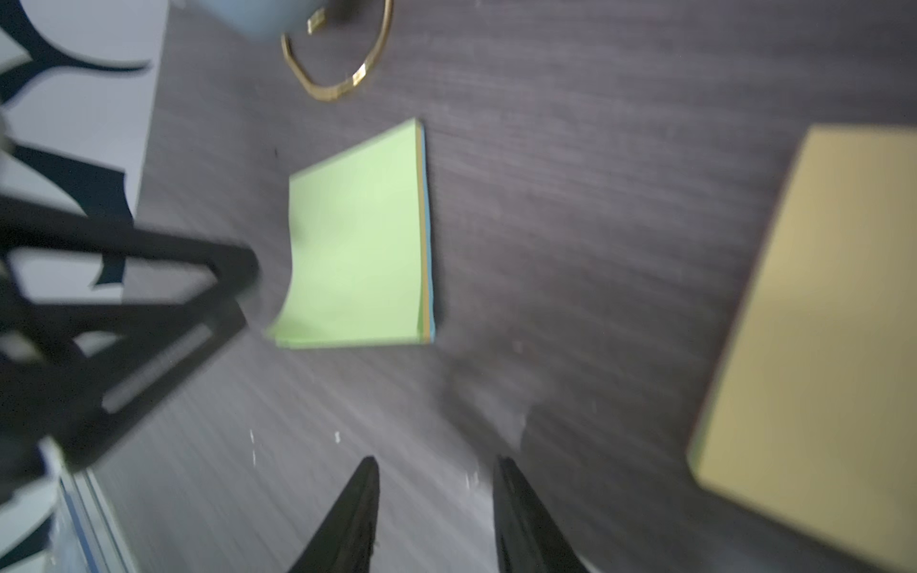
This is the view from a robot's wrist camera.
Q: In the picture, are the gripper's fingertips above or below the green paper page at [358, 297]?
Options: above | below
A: below
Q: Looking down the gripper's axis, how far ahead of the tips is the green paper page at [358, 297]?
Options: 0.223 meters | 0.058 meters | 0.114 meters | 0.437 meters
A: 0.058 meters
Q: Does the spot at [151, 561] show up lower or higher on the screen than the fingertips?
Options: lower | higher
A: lower
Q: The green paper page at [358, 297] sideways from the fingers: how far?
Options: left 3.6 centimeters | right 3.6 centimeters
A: left 3.6 centimeters
